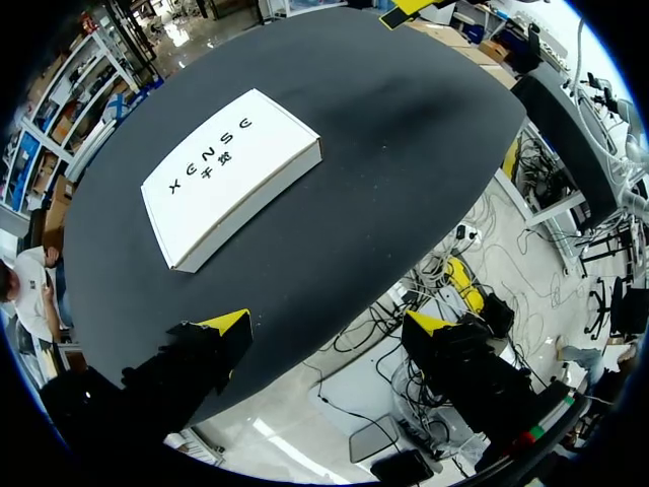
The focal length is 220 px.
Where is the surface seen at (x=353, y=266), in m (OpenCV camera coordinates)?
(0.025, 0.026, 0.200)

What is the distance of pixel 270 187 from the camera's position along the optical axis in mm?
198

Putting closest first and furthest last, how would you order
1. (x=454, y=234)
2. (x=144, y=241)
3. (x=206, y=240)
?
(x=206, y=240) < (x=144, y=241) < (x=454, y=234)

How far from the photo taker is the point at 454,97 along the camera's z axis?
0.251 meters

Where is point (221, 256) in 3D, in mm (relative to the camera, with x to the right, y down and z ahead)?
(-112, 19, 209)

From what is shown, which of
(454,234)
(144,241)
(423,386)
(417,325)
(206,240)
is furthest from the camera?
(454,234)

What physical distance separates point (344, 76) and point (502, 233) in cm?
120.7

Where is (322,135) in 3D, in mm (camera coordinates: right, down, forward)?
(-4, -124, 237)

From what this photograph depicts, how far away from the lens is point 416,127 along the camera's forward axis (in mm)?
236

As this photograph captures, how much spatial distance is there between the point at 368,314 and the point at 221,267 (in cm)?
73.0

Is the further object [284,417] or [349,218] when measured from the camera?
[284,417]

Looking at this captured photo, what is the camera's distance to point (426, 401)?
651 mm

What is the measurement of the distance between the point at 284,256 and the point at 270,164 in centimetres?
8.8

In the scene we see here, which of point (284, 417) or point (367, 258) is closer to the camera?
point (367, 258)

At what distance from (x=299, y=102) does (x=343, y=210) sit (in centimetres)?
17.4

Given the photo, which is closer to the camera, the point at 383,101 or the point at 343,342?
the point at 383,101

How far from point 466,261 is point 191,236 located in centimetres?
108.7

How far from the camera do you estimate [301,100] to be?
25.5cm

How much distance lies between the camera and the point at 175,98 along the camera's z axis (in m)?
0.297

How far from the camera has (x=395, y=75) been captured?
26.4 cm

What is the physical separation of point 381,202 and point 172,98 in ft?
1.574

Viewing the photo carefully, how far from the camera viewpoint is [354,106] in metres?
0.248

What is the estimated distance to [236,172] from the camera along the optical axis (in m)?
0.186
